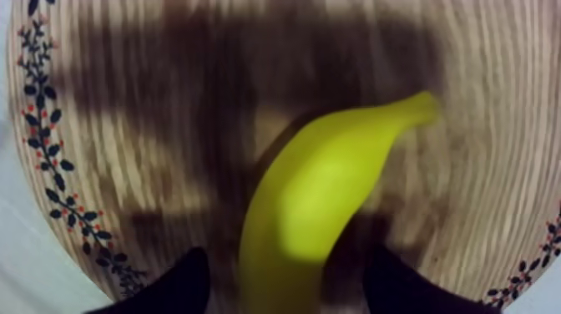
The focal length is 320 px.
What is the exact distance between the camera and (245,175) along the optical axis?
134 millimetres

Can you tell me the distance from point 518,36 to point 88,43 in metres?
0.187

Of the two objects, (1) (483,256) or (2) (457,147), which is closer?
(2) (457,147)

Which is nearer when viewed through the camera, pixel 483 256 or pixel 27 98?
pixel 27 98

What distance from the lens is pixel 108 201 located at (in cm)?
13.6

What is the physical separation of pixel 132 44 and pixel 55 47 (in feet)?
0.132

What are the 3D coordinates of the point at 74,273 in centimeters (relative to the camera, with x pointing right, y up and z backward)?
(-12.7, -7.0, -16.1)

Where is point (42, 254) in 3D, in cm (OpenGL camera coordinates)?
(-15.0, -5.9, -15.6)

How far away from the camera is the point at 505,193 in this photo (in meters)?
0.138

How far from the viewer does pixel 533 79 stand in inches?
4.57

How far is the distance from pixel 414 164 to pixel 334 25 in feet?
0.222

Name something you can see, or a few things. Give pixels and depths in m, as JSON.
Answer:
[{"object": "banana", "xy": [317, 192], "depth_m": 0.100}]

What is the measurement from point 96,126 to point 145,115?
0.081ft

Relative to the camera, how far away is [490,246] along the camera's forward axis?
15.0 centimetres

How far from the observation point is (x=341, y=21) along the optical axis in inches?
4.37

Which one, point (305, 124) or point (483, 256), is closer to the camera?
point (305, 124)

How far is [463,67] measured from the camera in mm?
116

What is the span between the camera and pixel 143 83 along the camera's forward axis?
0.387ft
